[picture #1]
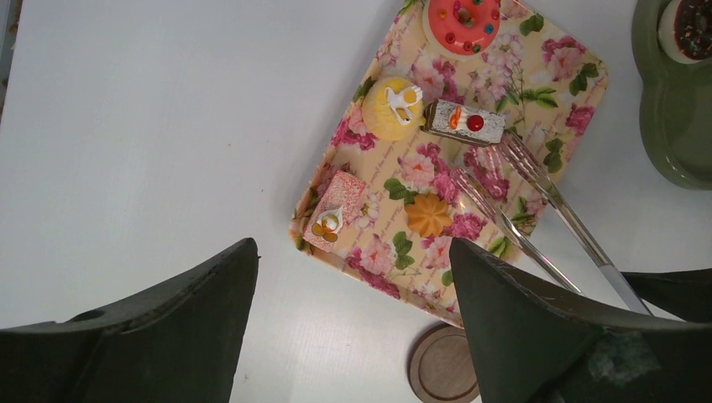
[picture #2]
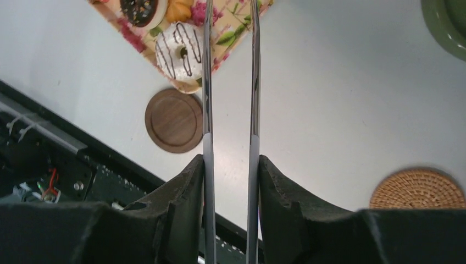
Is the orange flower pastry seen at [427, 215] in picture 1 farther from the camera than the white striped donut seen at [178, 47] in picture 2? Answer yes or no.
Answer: Yes.
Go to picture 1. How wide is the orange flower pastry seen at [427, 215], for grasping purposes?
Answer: Approx. 39 mm.
